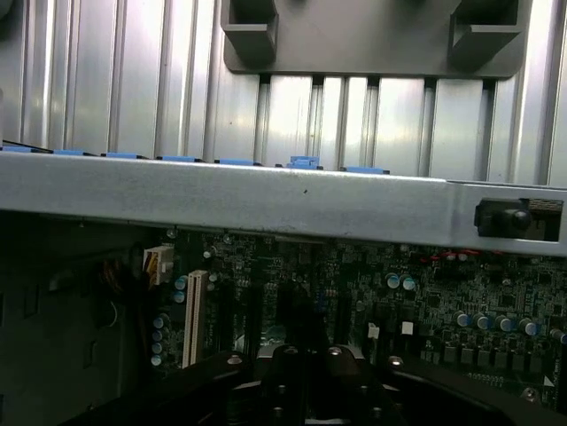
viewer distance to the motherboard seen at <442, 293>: 23cm.
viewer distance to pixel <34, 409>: 16cm.
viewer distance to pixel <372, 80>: 25cm.
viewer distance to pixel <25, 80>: 29cm.
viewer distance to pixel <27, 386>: 16cm.
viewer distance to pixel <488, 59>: 23cm.
